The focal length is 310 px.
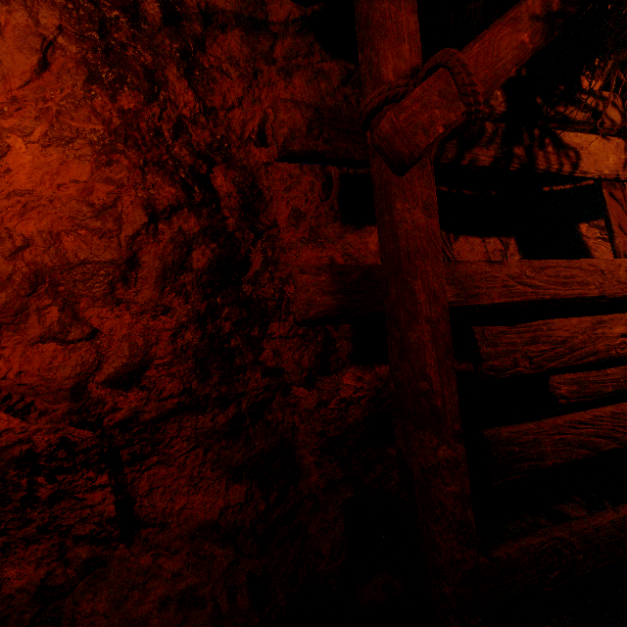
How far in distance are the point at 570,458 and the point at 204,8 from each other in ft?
9.93

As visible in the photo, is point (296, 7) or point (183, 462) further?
point (296, 7)

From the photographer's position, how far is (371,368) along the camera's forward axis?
1.70 m

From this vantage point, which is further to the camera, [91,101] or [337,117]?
[91,101]

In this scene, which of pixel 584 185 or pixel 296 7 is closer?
pixel 296 7

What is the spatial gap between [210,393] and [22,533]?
38.4 inches

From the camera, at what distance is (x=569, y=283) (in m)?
1.63

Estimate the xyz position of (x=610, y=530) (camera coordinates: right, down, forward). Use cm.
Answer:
(150, 110, 158)

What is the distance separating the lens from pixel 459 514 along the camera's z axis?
1.17 meters

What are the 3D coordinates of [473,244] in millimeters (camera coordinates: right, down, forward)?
(1055, -455, 2064)

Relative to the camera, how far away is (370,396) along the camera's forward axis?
1.70m

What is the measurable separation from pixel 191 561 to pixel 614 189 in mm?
3094

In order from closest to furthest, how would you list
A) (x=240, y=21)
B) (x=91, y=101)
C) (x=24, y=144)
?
(x=24, y=144)
(x=91, y=101)
(x=240, y=21)

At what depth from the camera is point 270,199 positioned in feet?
5.68

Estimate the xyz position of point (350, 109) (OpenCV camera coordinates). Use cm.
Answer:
(16, -90, 138)

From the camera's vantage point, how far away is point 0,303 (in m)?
1.28

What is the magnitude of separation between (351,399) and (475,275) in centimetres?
88

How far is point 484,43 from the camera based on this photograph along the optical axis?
3.78ft

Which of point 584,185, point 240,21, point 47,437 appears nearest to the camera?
point 47,437

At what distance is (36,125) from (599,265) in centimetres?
289

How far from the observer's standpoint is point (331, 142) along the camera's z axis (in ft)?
4.41

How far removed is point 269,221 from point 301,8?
4.22ft

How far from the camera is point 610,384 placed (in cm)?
168
